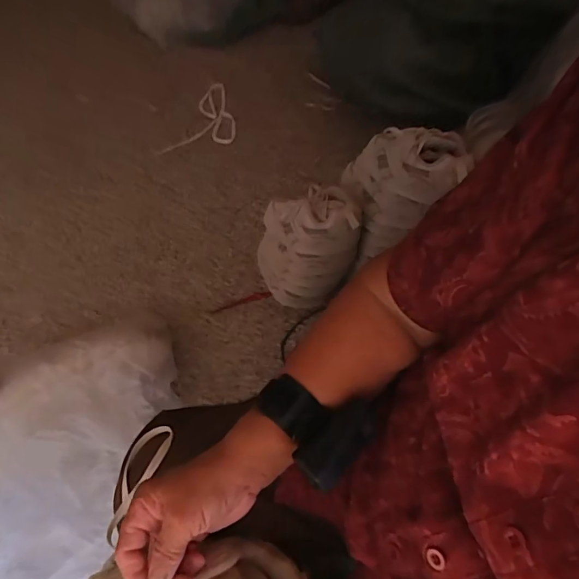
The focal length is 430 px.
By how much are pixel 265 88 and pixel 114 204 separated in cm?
61.4

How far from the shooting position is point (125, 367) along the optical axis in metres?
0.741

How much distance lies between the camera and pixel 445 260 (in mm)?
292

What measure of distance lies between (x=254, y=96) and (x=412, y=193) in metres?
0.898

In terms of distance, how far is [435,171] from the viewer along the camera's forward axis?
0.662 meters

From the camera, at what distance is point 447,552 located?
262mm

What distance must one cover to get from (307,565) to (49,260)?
93.5 centimetres

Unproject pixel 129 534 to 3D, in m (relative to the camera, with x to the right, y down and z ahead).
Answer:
(-0.117, 0.179, 0.318)

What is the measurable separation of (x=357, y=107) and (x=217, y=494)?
0.989 m

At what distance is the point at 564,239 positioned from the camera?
0.212m

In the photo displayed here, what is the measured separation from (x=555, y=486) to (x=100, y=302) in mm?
955

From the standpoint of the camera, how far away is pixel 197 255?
104.1cm

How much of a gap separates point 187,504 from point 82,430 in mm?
458

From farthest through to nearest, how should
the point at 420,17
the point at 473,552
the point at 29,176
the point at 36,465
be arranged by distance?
the point at 29,176 > the point at 420,17 > the point at 36,465 > the point at 473,552

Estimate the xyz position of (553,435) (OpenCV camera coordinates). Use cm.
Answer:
(12.7, 7.0, 20.8)

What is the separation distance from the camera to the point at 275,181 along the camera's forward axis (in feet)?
3.707

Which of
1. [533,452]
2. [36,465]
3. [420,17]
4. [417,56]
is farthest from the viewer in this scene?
[417,56]

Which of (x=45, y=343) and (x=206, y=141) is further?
(x=206, y=141)

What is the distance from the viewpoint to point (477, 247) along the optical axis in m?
0.265

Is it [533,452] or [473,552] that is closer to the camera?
[533,452]

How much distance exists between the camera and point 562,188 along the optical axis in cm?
21.6

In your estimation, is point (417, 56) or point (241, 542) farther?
point (417, 56)

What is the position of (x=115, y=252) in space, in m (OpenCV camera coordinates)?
(-0.417, -0.090, 1.042)
